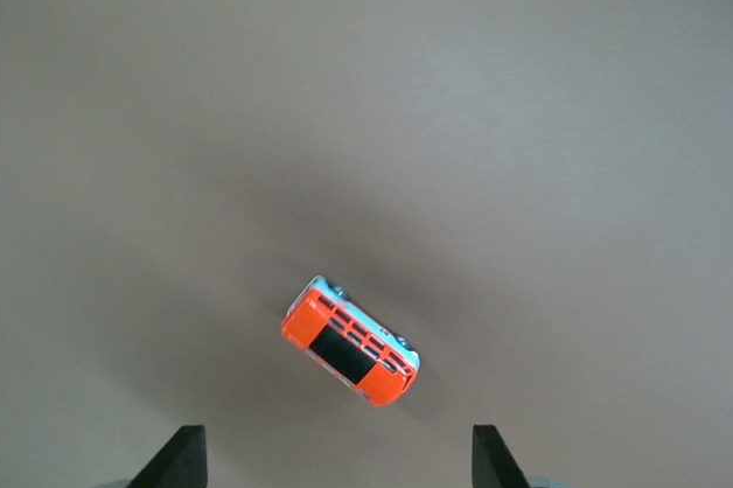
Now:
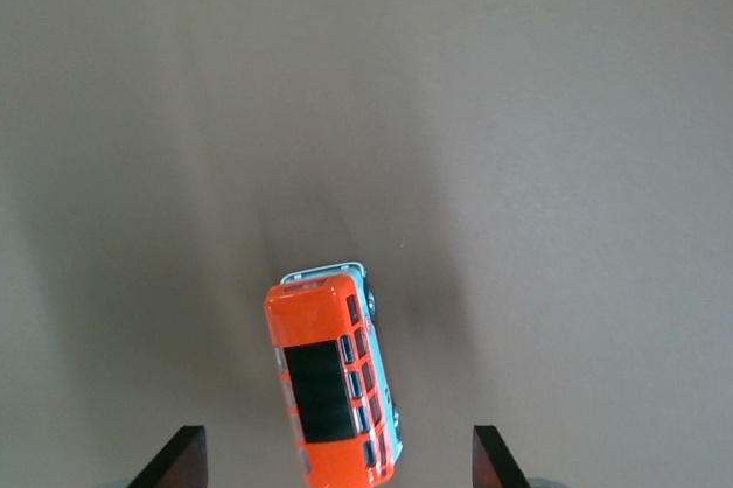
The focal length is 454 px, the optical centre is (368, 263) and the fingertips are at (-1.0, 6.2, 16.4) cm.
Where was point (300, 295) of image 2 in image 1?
[296, 314]
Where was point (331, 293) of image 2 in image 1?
[309, 302]
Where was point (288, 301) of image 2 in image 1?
[293, 321]
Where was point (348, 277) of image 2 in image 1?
[312, 288]
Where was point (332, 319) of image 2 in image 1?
[318, 314]
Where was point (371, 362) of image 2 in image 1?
[357, 321]
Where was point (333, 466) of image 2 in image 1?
[376, 386]
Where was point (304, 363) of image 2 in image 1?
[322, 344]
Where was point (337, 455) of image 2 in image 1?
[373, 378]
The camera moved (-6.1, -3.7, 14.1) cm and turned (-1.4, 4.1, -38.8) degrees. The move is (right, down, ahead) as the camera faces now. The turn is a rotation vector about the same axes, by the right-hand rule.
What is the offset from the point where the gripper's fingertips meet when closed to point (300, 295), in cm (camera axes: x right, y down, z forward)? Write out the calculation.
Match in image 1: (296, 314)
Lens distortion: small
Without the rotation = (296, 314) rotated by (1.4, -4.1, 38.8) degrees = (252, 237)
Shift in y = 237 - 295 = -58 px
Pixels from centre = 237 - 263 = -26 px
Depth = (focal length * move down - pixels from centre * move ahead) / shift = (454 * (-3.7) - (-26) * 14.1) / (-58) = (-1679.8 - (-366.6)) / (-58) = -1313.2 / (-58) = 22.6 cm
Right of the camera = (x - centre x) * depth / focal length = (300 - 368) * 22.6 / 454 = -3.4 cm
Down from the camera = (y - centre y) * depth / focal length = (295 - 263) * 22.6 / 454 = 1.6 cm
Offset = (right, down, depth) - fingertips = (-3.4, 1.6, 22.6) - (-1.0, 6.2, 16.4) = (-2.4, -4.6, 6.2) cm
Is that point where the fingertips would close? no
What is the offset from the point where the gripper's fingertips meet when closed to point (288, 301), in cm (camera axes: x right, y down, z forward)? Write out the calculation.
Match in image 1: (293, 321)
Lens distortion: small
Without the rotation = (293, 321) rotated by (1.4, -4.1, 38.8) degrees = (245, 240)
Shift in y = 240 - 301 = -61 px
Pixels from centre = 240 - 263 = -23 px
Depth = (focal length * move down - pixels from centre * move ahead) / shift = (454 * (-3.7) - (-23) * 14.1) / (-61) = (-1679.8 - (-324.3)) / (-61) = -1355.5 / (-61) = 22.2 cm
Right of the camera = (x - centre x) * depth / focal length = (288 - 368) * 22.2 / 454 = -3.9 cm
Down from the camera = (y - centre y) * depth / focal length = (301 - 263) * 22.2 / 454 = 1.9 cm
Offset = (right, down, depth) - fingertips = (-3.9, 1.9, 22.2) - (-1.0, 6.2, 16.4) = (-2.9, -4.3, 5.8) cm
Is that point where the fingertips would close? no
